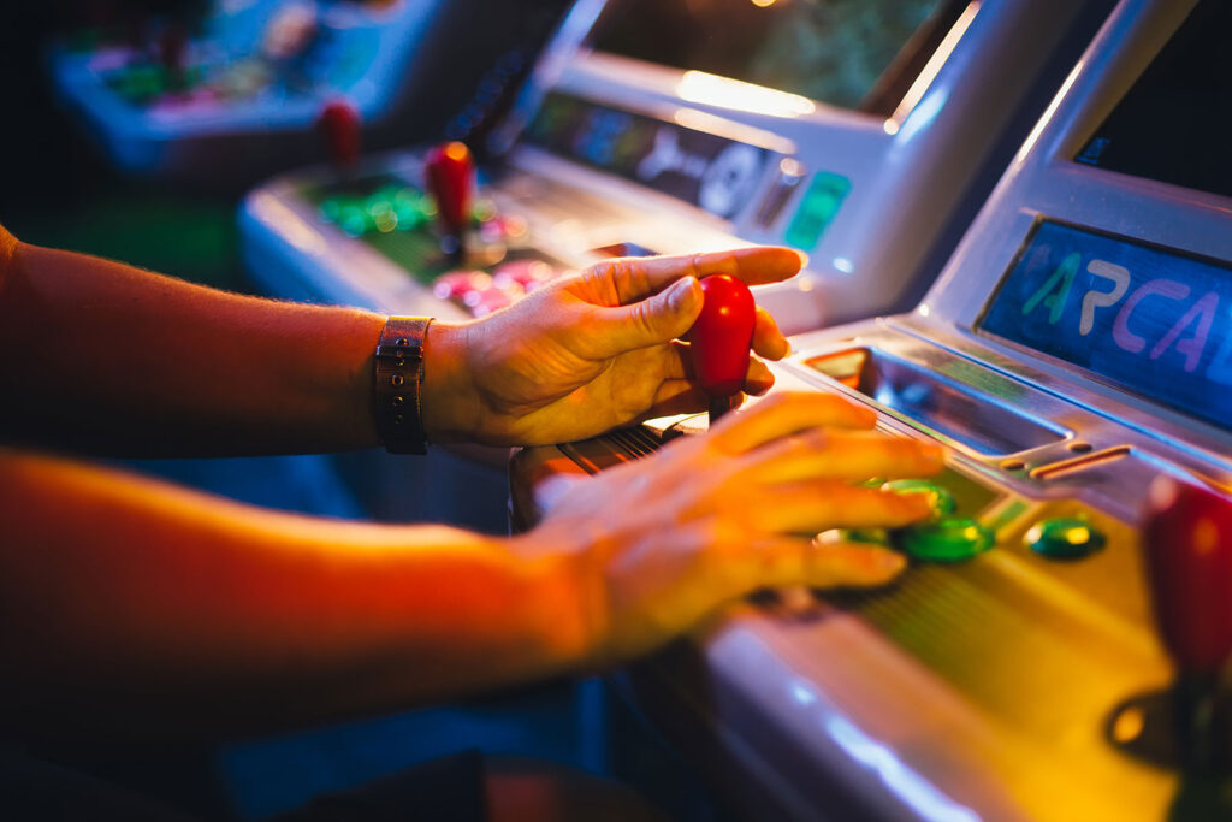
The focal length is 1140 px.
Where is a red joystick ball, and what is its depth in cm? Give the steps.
Position in the image: (722, 336)
Endpoints: (716, 398), (727, 275)
Size in pixels = √((727 - 716)² + (398 - 275)²) = 123 px
Physical size ≈ 5.0 cm
Distance from the camera = focal length × physical size / size in pixels = 1140 × 5.0 / 123 = 46.3 cm
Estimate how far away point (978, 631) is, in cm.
36.8
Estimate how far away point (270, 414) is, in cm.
55.1
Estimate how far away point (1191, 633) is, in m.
0.324
